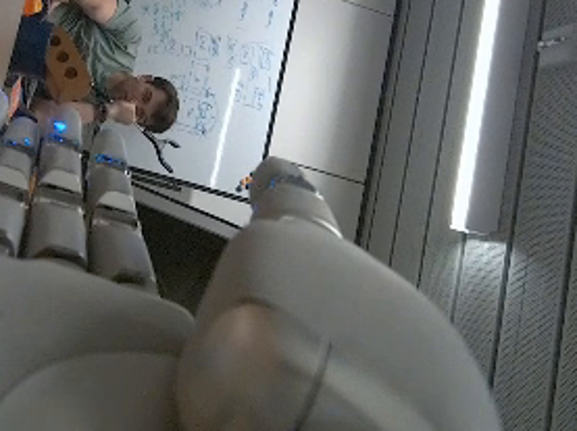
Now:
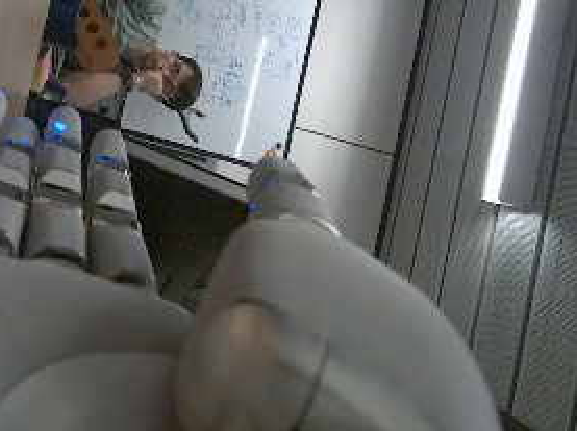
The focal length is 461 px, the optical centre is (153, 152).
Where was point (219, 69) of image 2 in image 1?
[194, 99]
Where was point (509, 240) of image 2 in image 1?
[476, 268]
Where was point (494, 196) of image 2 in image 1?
[462, 225]
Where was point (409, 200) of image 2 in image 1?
[380, 229]
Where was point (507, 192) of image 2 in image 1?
[473, 221]
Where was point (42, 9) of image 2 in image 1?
[9, 36]
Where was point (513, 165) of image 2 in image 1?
[478, 194]
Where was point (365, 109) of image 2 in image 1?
[336, 138]
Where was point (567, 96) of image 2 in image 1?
[526, 128]
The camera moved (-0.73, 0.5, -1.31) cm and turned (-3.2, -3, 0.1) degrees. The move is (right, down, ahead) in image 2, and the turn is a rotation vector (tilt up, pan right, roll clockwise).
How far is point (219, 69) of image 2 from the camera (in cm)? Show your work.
Match in image 1: (194, 99)
Lens distortion: small, but non-square pixels can throw off triangulation
Depth ~ 205.2 cm
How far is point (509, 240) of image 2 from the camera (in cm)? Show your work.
Match in image 1: (476, 268)
Lens distortion: small, but non-square pixels can throw off triangulation
Depth ~ 166.3 cm
